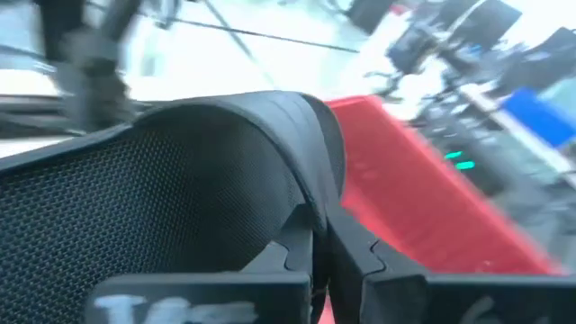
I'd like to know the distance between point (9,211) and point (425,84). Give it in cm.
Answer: ~385.5 cm
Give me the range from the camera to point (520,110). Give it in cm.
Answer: ~238.9 cm
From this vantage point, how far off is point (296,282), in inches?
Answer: ~1.4 in
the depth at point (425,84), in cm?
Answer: ~342.5 cm
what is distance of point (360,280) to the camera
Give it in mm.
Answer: ~61 mm
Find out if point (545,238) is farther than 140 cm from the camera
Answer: yes
